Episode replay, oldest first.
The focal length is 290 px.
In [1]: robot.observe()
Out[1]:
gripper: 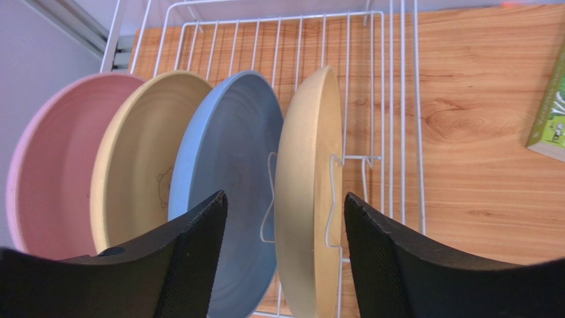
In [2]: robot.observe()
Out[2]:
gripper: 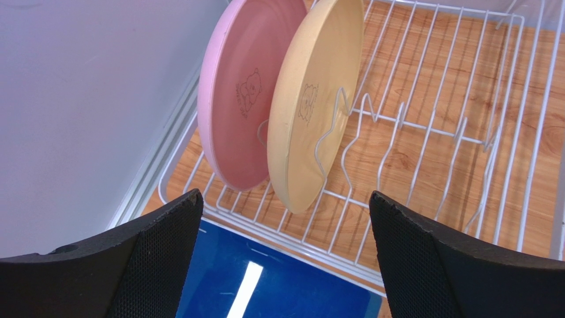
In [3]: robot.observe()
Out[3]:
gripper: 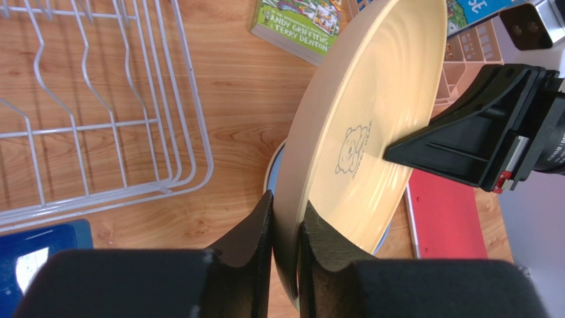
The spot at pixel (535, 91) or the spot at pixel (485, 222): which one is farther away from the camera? spot at pixel (485, 222)
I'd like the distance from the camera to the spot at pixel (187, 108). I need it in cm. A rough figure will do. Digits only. 33
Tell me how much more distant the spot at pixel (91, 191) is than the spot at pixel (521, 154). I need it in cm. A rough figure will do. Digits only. 6
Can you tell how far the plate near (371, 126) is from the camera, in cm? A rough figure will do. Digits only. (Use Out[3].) 20
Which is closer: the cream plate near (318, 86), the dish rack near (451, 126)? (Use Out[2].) cream plate
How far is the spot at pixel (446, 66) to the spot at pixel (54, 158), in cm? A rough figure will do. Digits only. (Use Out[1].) 41
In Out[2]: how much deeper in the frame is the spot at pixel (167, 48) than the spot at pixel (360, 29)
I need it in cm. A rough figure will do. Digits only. 13
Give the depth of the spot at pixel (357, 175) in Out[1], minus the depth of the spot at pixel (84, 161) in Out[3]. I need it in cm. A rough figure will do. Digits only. 6
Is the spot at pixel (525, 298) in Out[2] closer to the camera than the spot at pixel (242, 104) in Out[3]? Yes.
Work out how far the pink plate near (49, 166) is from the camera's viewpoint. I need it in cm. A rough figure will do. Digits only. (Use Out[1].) 19
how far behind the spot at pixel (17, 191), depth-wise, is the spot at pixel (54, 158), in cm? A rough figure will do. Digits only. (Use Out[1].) 3
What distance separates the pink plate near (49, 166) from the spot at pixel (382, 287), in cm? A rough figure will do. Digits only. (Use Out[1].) 22
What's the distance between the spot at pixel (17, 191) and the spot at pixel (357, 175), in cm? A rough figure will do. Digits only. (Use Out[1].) 30
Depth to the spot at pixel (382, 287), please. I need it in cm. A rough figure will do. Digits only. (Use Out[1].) 9
